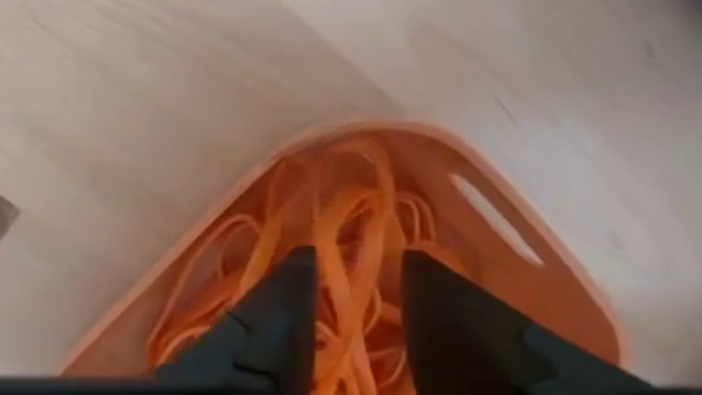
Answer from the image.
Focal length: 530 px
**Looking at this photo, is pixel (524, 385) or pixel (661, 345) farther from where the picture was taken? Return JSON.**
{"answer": "pixel (661, 345)"}

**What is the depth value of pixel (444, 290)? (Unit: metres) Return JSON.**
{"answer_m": 0.086}

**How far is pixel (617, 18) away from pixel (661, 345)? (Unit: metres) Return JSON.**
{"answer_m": 0.121}

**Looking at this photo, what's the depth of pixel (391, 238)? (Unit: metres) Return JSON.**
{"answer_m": 0.153}

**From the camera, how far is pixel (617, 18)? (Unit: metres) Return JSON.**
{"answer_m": 0.167}

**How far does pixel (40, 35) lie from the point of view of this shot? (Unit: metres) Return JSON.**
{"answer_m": 0.135}

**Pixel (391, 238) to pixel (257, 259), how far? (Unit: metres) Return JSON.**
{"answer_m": 0.039}

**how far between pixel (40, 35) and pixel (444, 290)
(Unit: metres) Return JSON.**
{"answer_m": 0.125}

